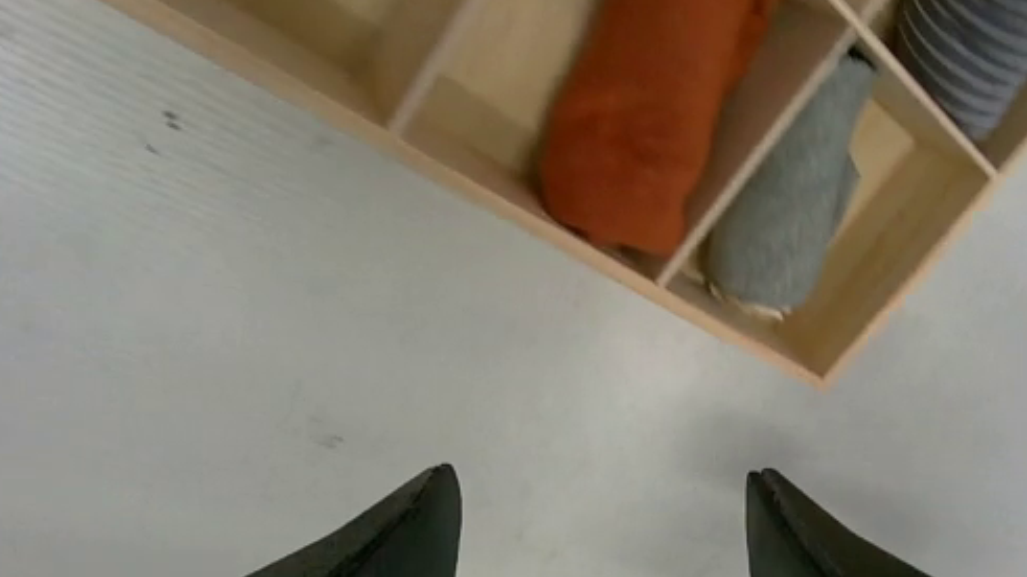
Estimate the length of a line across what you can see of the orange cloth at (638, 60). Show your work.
Physical size: about 4.8 cm
Endpoints: (588, 40), (725, 97)
Size in the image = sqrt((725 - 588)^2 + (97 - 40)^2) = 148 px
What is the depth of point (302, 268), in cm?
28.6
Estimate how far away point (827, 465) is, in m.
0.49
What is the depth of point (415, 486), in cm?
13.4
